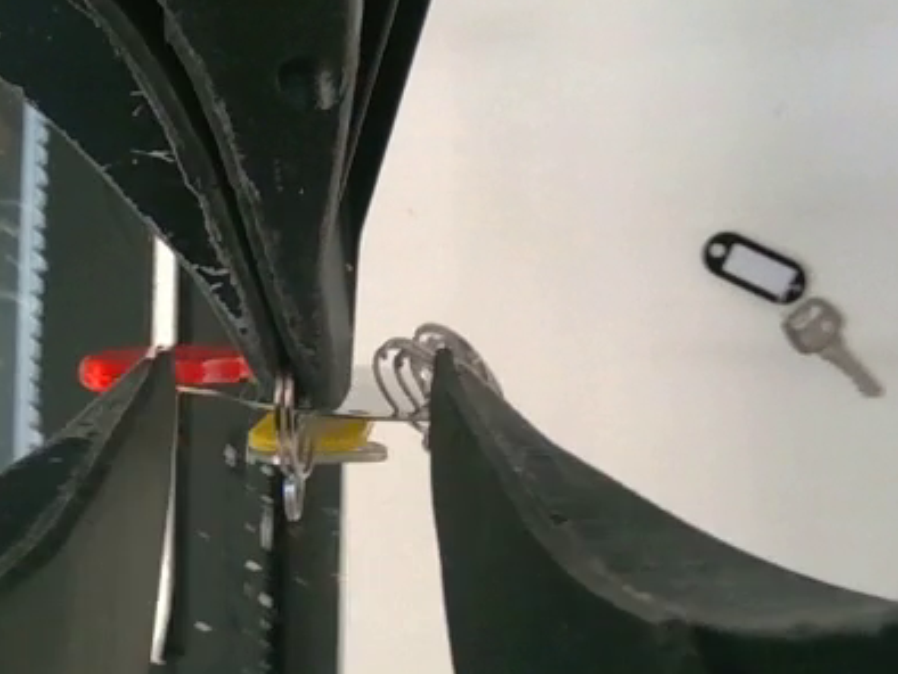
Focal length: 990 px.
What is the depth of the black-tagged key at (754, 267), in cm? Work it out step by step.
True size ≈ 4.9 cm
Endpoints: (705, 244), (804, 291)
Size in the image = √((804 − 705)² + (291 − 244)²) = 110 px
Distance from the camera = focal length × true size ÷ size in the image = 990 × 4.9 ÷ 110 = 44.1 cm
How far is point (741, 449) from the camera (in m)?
0.453
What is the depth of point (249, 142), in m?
0.116
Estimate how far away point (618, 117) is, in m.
0.469
